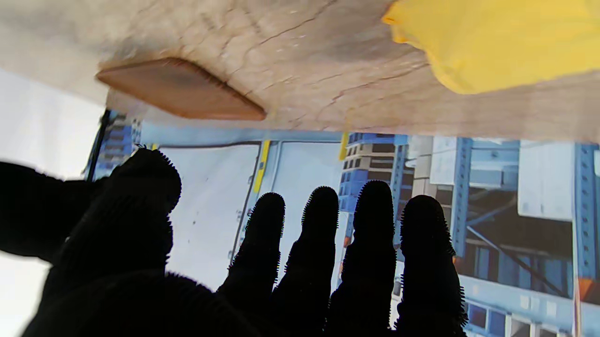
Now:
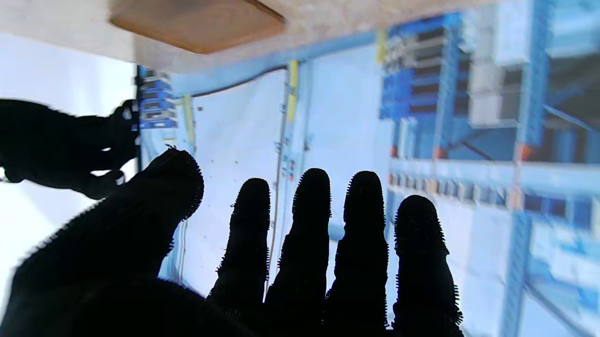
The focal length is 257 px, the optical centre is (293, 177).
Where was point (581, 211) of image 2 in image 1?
[497, 321]
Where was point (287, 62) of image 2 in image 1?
[261, 140]
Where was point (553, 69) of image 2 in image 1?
[470, 195]
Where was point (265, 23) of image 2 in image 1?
[247, 110]
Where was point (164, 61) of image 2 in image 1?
[139, 110]
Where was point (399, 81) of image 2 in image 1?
[355, 179]
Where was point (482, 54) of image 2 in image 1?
[420, 172]
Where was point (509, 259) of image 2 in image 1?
out of view
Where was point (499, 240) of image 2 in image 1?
out of view
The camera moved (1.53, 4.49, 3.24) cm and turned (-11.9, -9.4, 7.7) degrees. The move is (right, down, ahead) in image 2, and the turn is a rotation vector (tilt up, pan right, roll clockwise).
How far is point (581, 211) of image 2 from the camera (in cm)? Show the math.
Match in image 1: (497, 321)
Lens distortion: too large to triangulate
Depth by eye ≈ 29.2 cm
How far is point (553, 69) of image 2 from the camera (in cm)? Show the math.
Match in image 1: (470, 195)
Lens distortion: too large to triangulate
Depth by eye ≈ 31.7 cm
